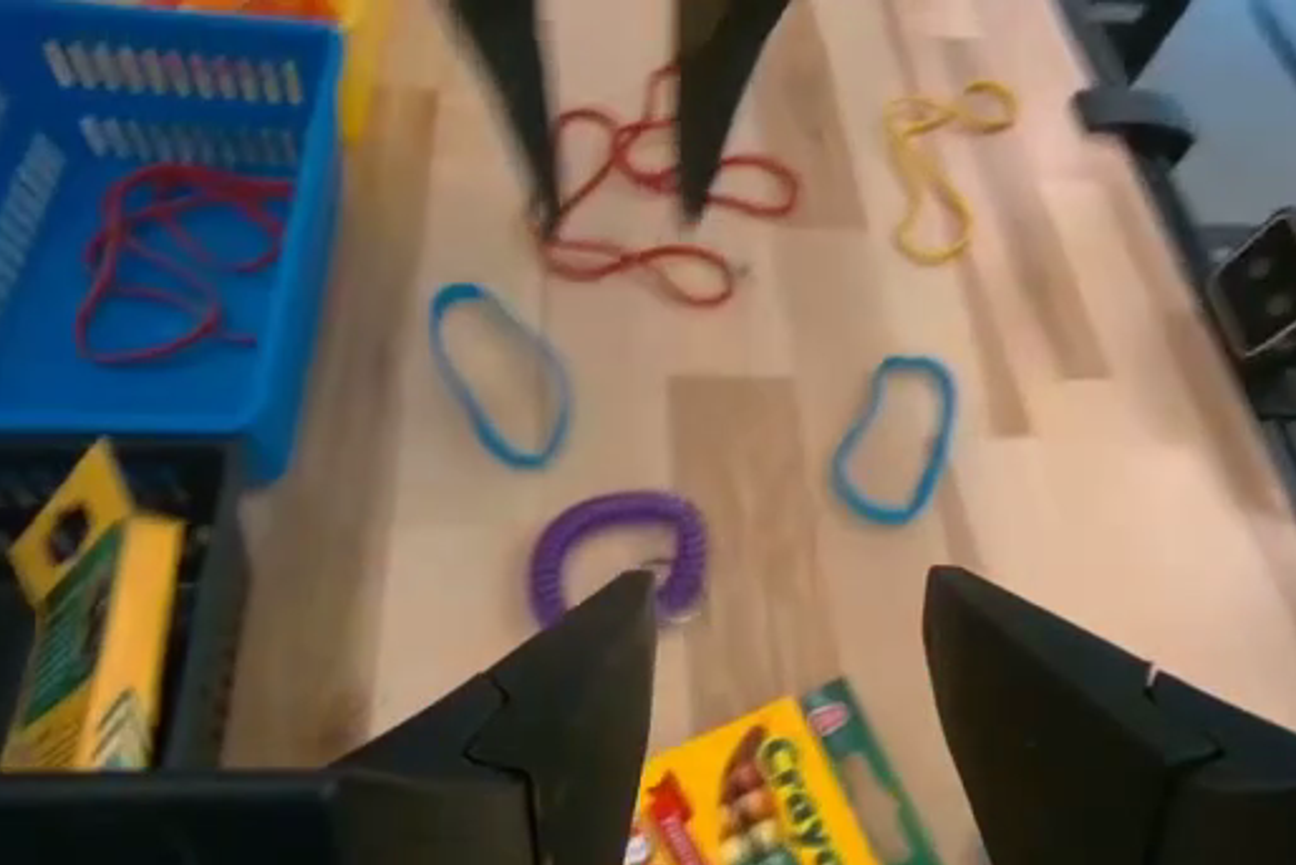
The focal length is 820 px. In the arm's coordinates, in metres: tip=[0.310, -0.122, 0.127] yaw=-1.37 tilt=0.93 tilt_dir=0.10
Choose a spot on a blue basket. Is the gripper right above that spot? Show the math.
Blue basket: at (74, 92)
Where the gripper would land: (699, 792)
Gap right in the image ≈ -0.218 m
Gap up in the image ≈ 0.205 m
Image right, in the arm's axes = (cos(yaw), sin(yaw)) = (cos(-1.37), sin(-1.37)) = (0.199, -0.980)
Image up, in the arm's axes = (-sin(yaw), cos(yaw)) = (0.980, 0.199)
Move = gap right · image right + gap up · image up = -0.218 · (0.199, -0.980) + 0.205 · (0.980, 0.199) = (0.158, 0.254) m
Target = tip + move = (0.310, -0.122) + (0.158, 0.254) = (0.468, 0.132) m
Length of the move = √(0.158² + 0.254²) = 0.299 m
Lined up (within 0.02 m)? 0.299 ≥ 0.02, so no
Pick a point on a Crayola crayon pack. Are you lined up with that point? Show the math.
Crayola crayon pack: at (747, 828)
Where the gripper would land: (699, 792)
Gap right in the image ≈ 0.013 m
Gap up in the image ≈ -0.009 m
Image right, in the arm's axes = (cos(yaw), sin(yaw)) = (cos(-1.37), sin(-1.37)) = (0.199, -0.980)
Image up, in the arm's axes = (-sin(yaw), cos(yaw)) = (0.980, 0.199)
Move = gap right · image right + gap up · image up = 0.013 · (0.199, -0.980) + (-0.009) · (0.980, 0.199) = (-0.006, -0.015) m
Target = tip + move = (0.310, -0.122) + (-0.006, -0.015) = (0.304, -0.137) m
Length of the move = √((-0.006)² + (-0.015)²) = 0.016 m
Lined up (within 0.02 m)? 0.016 < 0.02, so yes
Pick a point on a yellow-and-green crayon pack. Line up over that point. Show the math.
Yellow-and-green crayon pack: at (97, 553)
Where the gripper would land: (699, 792)
Gap right in the image ≈ -0.145 m
Gap up in the image ≈ 0.040 m
Image right, in the arm's axes = (cos(yaw), sin(yaw)) = (cos(-1.37), sin(-1.37)) = (0.199, -0.980)
Image up, in the arm's axes = (-sin(yaw), cos(yaw)) = (0.980, 0.199)
Move = gap right · image right + gap up · image up = -0.145 · (0.199, -0.980) + 0.040 · (0.980, 0.199) = (0.010, 0.150) m
Target = tip + move = (0.310, -0.122) + (0.010, 0.150) = (0.320, 0.028) m
Length of the move = √(0.010² + 0.150²) = 0.150 m
Lined up before the move (within 0.02 m)? 0.150 ≥ 0.02, so no
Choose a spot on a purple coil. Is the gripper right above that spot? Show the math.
Purple coil: at (629, 508)
Where the gripper would land: (699, 792)
Gap right in the image ≈ -0.024 m
Gap up in the image ≈ 0.083 m
Image right, in the arm's axes = (cos(yaw), sin(yaw)) = (cos(-1.37), sin(-1.37)) = (0.199, -0.980)
Image up, in the arm's axes = (-sin(yaw), cos(yaw)) = (0.980, 0.199)
Move = gap right · image right + gap up · image up = -0.024 · (0.199, -0.980) + 0.083 · (0.980, 0.199) = (0.077, 0.040) m
Target = tip + move = (0.310, -0.122) + (0.077, 0.040) = (0.387, -0.082) m
Length of the move = √(0.077² + 0.040²) = 0.087 m
Lined up (within 0.02 m)? 0.087 ≥ 0.02, so no
